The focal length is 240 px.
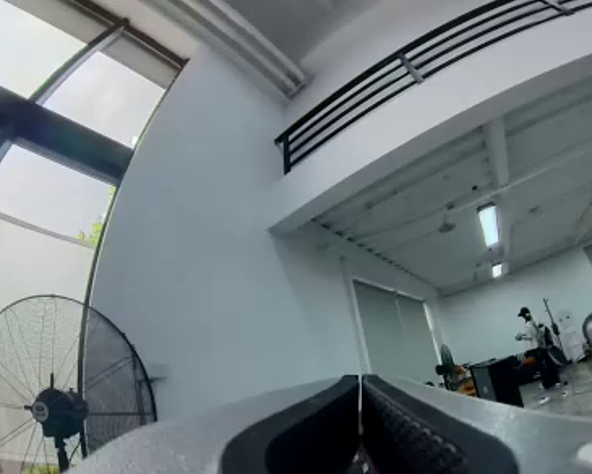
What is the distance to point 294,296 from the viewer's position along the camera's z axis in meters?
2.073

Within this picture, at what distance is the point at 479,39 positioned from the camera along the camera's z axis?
4.559ft

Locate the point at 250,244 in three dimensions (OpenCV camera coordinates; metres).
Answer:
(-0.363, 0.056, 2.001)

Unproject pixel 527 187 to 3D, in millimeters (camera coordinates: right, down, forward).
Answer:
(2707, -675, 2078)

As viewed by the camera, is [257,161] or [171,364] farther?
[257,161]

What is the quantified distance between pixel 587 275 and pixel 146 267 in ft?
22.379

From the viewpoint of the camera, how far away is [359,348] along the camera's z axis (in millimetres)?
2342

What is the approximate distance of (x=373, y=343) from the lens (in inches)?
107.36

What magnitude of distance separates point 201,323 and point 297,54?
354.7 centimetres

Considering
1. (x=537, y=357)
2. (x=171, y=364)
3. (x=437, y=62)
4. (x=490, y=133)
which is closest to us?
(x=171, y=364)

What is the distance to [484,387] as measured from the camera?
1960mm

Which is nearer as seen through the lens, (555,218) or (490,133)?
(490,133)

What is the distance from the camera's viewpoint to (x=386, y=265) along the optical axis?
3.559m

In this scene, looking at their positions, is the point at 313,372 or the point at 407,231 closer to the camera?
the point at 313,372

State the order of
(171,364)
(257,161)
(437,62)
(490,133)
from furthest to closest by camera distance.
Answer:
(257,161)
(437,62)
(490,133)
(171,364)

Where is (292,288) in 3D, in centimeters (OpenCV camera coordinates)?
(-3.6, 43.8, 210.9)

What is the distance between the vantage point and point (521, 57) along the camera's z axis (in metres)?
0.897

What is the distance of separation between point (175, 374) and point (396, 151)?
1.851 metres

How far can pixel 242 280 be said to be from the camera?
1789mm

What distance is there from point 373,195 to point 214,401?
2.083 m

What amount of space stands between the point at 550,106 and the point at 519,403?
3079 mm

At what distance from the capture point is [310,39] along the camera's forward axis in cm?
294.0

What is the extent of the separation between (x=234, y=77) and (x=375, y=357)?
3872mm
